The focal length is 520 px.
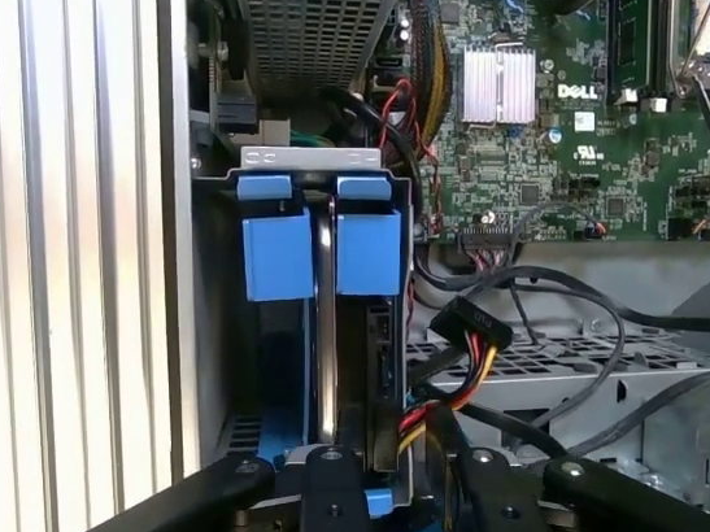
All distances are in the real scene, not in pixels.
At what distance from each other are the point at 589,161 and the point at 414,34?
15.1 centimetres

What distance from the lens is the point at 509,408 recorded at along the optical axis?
23.6 centimetres

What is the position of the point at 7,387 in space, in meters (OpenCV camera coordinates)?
(-0.209, 0.073, 0.306)

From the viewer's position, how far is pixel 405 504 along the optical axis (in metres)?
0.172

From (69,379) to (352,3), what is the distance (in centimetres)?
27.1

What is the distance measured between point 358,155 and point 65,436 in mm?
271

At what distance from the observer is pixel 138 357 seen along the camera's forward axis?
31.4cm

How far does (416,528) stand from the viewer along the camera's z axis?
175 mm

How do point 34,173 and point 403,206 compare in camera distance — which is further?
point 34,173

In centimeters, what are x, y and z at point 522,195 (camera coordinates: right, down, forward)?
(10.2, -4.3, 31.2)

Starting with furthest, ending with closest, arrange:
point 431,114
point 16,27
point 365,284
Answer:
point 16,27, point 431,114, point 365,284

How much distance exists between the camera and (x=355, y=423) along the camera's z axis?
0.175 metres

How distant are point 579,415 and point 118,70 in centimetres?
31.3

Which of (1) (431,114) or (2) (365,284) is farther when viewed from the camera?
(1) (431,114)

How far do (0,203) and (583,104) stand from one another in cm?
35.4

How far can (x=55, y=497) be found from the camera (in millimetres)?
314

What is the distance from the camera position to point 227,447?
0.725 feet

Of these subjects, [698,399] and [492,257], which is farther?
[492,257]

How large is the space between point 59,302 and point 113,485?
0.390ft

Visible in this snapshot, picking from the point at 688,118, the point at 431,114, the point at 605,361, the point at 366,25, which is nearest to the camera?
the point at 366,25

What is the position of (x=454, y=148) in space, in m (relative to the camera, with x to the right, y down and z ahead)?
(0.060, -0.070, 0.306)

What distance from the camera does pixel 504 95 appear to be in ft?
0.988

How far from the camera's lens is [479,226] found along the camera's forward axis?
31.0 cm
